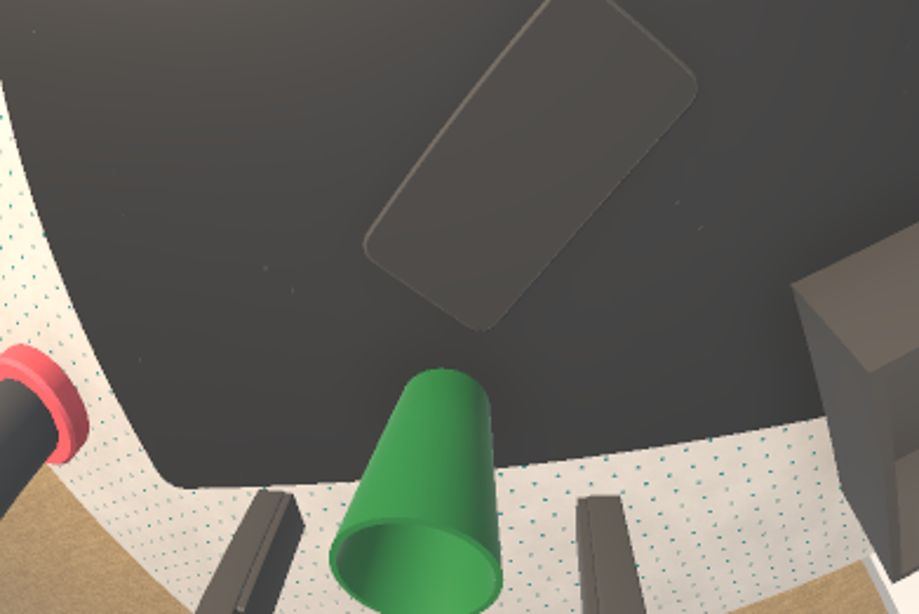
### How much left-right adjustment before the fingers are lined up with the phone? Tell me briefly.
0.9 inches right, more or less.

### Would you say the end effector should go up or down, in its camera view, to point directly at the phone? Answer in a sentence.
Go up to aim at the phone.

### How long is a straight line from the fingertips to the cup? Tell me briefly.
My estimate: 3.2 inches.

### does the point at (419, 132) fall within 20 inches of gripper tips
Yes

